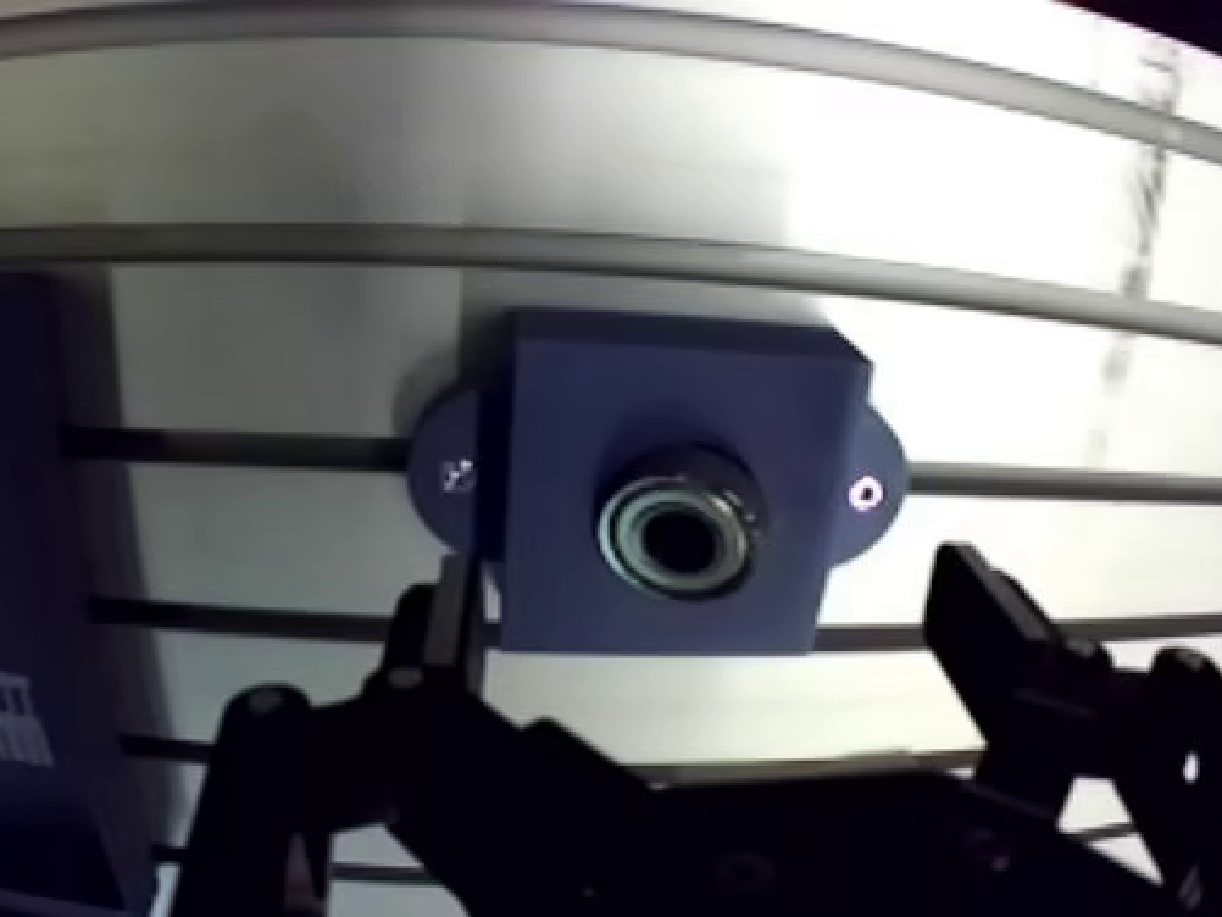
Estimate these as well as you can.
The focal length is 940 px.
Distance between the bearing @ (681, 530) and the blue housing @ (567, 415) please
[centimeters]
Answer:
3.5 cm
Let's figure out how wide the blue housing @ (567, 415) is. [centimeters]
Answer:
7.7 cm
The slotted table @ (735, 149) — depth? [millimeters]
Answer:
189 mm
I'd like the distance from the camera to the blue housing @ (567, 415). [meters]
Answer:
0.189 m
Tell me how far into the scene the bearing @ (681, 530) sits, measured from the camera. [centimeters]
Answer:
19.6 cm
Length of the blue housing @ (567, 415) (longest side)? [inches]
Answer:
4.7 in
